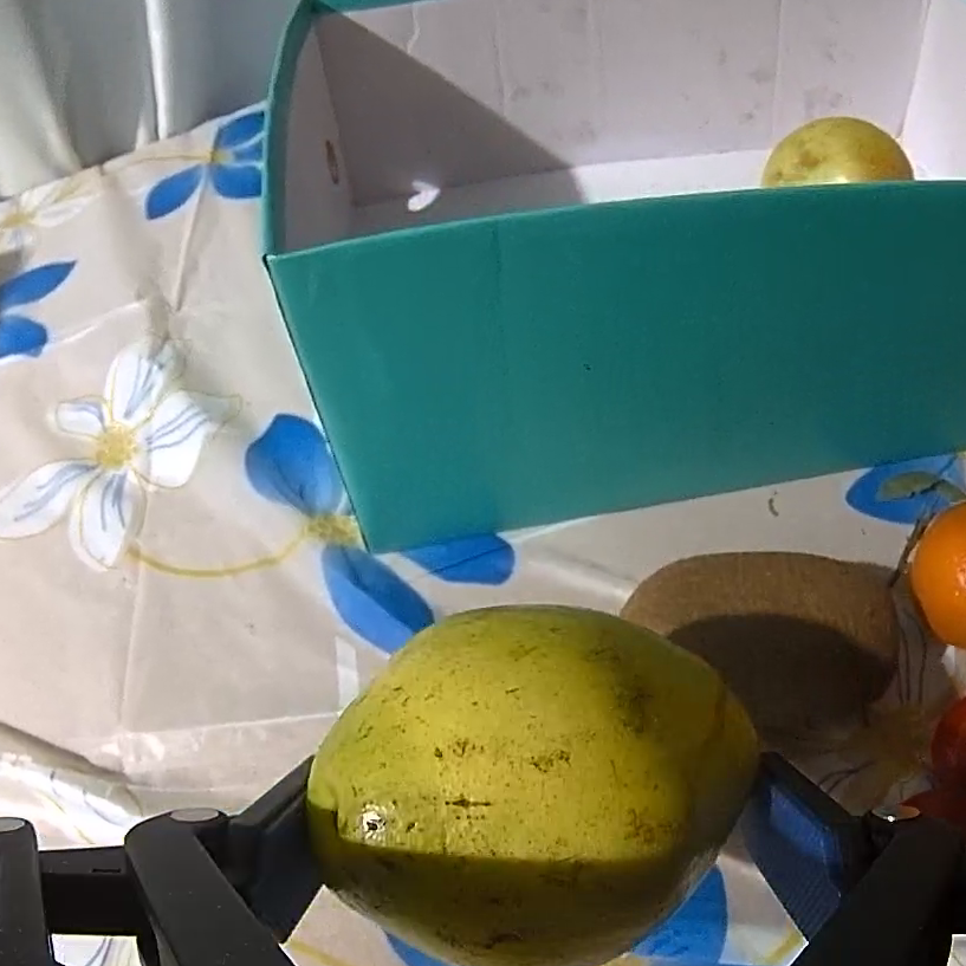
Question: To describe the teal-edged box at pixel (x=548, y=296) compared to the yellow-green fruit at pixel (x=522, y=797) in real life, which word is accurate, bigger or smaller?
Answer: bigger

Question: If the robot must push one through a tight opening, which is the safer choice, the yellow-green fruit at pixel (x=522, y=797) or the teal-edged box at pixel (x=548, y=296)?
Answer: the yellow-green fruit

